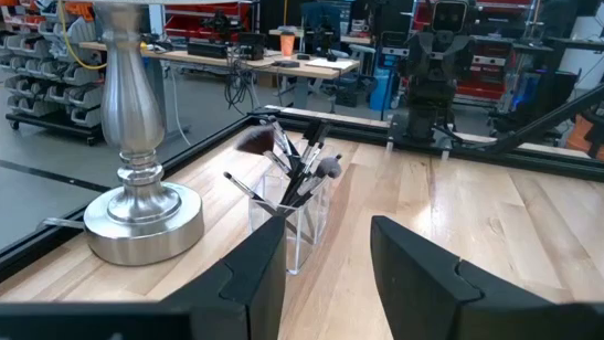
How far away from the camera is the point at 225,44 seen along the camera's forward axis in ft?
7.041

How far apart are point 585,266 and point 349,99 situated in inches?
119.87

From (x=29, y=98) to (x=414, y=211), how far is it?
10.914 ft

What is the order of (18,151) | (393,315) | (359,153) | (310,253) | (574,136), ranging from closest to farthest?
(393,315)
(310,253)
(359,153)
(18,151)
(574,136)

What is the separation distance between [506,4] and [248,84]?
2951 mm

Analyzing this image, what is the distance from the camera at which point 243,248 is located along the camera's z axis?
0.266ft

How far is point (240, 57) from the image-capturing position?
6.706ft

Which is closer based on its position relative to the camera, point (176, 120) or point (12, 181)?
point (12, 181)

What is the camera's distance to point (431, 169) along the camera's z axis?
0.644 metres

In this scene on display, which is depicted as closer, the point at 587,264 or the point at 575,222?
the point at 587,264

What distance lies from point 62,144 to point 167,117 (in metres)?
0.810

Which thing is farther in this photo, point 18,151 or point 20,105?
point 20,105

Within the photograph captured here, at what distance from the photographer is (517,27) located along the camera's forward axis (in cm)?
353.4

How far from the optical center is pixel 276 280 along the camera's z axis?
0.275 feet

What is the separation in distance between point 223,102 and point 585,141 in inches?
132.50

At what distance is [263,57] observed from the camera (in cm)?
218.0

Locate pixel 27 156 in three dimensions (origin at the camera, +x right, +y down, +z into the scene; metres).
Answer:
(-1.955, -0.098, 2.490)

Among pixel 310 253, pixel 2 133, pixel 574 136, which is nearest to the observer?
pixel 310 253

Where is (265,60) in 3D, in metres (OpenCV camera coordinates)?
(-0.217, -0.651, 2.118)

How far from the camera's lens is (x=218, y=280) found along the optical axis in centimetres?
6.6

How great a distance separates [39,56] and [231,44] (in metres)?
1.509

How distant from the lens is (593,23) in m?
3.389

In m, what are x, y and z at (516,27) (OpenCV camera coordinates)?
(2.115, -1.414, 3.534)
